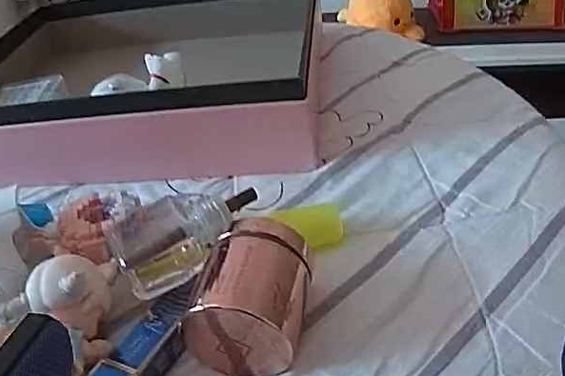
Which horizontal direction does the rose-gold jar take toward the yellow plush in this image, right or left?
right
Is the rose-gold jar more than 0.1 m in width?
No.
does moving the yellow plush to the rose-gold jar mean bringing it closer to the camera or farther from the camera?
closer
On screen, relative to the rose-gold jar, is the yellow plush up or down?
up
